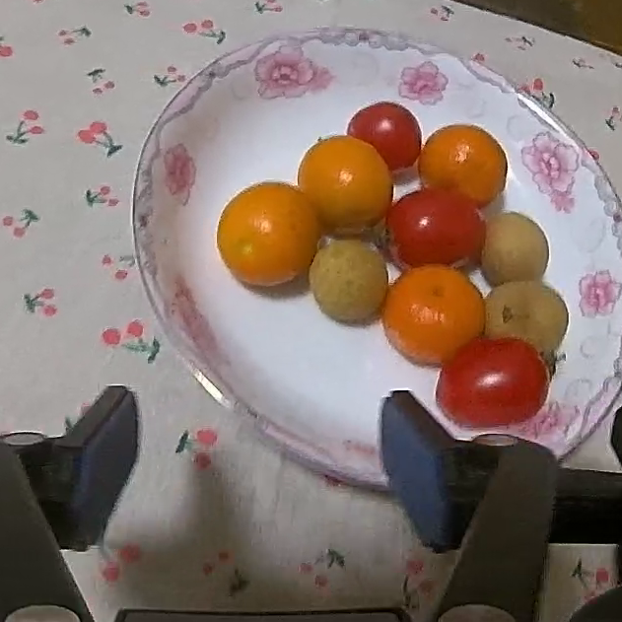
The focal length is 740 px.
### Which side edge, right or left, would the glossy red tomato seen at (493,382) leave the frame through if it took the longest horizontal path out?
Left

### If the photo were read like a map with north at the top, which of the small yellow-brown round fruit seen at (345,271) or the glossy red tomato seen at (493,382) would be further north?
The small yellow-brown round fruit

### To decrease the gap between the small yellow-brown round fruit seen at (345,271) and the glossy red tomato seen at (493,382) by moving only the small yellow-brown round fruit seen at (345,271), do I sweep it left or right in the image?
Right

